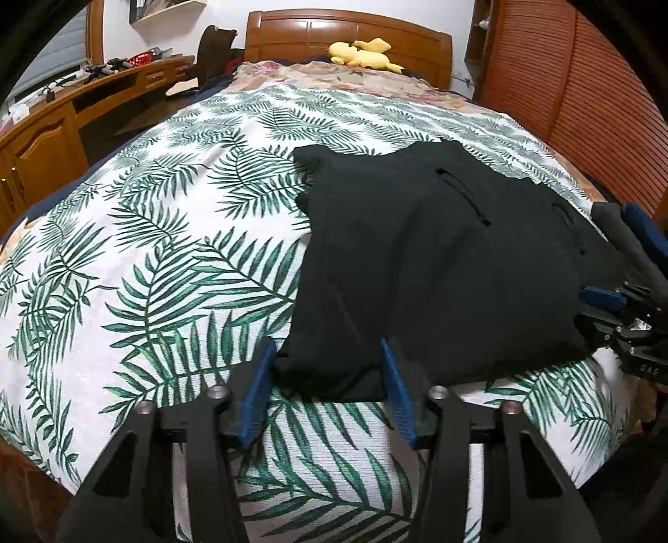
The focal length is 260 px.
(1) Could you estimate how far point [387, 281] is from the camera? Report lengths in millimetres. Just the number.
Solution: 126
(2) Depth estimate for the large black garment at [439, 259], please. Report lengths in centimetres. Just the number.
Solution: 13.8
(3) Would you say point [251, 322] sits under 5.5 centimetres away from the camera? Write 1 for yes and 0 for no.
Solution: 0
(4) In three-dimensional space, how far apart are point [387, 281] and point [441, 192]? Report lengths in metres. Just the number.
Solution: 0.102
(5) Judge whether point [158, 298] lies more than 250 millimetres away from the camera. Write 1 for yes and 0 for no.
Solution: 0
